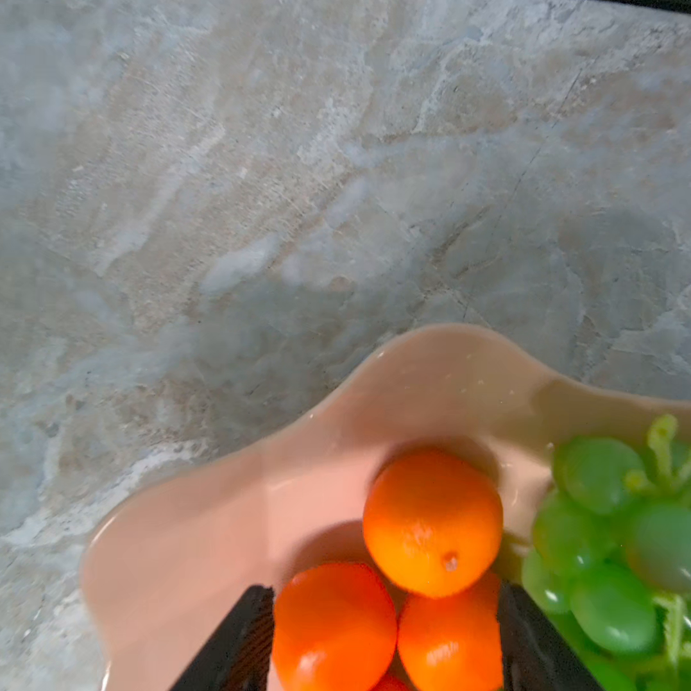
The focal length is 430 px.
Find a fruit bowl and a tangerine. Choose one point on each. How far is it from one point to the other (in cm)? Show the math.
Fruit bowl: at (255, 516), depth: about 13.2 cm
Tangerine: at (434, 521), depth: about 12.6 cm
Difference in the image plane: about 5.4 cm
Depth difference = 13.2 - 12.6 = 0.6 cm
Total distance = sqrt(difference in the image plane^2 + depth difference^2) = sqrt(5.4^2 + 0.6^2) = 5.4 cm
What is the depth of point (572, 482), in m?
0.11
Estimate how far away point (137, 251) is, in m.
0.18
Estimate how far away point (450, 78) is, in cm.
17.9
